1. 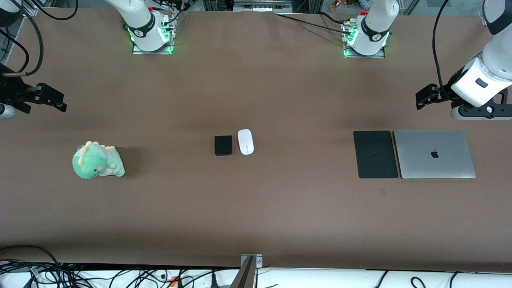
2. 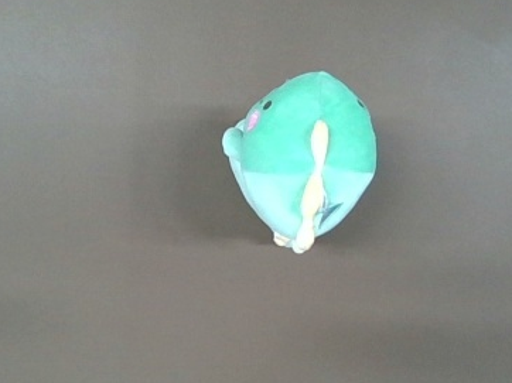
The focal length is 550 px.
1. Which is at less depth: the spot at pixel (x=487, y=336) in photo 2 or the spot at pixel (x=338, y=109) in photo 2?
The spot at pixel (x=338, y=109) in photo 2.
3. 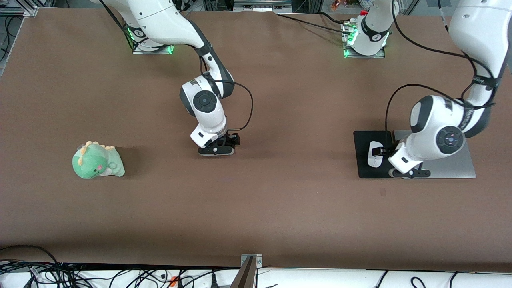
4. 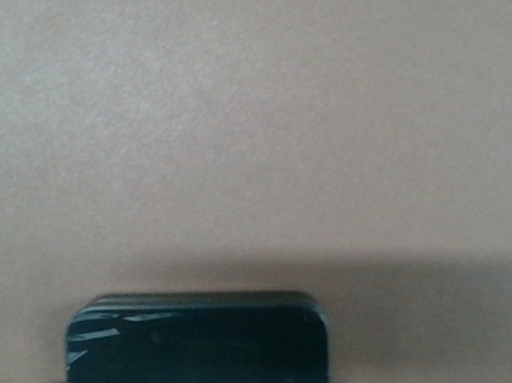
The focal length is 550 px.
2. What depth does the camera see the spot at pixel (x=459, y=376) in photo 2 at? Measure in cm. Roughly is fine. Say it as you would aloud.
Fifty-nine centimetres.
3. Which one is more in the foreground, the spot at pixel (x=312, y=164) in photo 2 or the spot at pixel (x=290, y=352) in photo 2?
The spot at pixel (x=312, y=164) in photo 2.
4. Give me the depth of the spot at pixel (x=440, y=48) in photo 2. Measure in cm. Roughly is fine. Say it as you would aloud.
Fifty-six centimetres.
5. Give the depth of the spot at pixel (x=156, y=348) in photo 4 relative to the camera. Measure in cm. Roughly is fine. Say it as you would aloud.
Fifteen centimetres.
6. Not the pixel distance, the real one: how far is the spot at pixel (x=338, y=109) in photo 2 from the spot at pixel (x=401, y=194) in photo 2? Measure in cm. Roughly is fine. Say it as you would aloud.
Twenty-one centimetres.
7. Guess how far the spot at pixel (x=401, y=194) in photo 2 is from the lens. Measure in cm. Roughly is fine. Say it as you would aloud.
Fifty-seven centimetres.
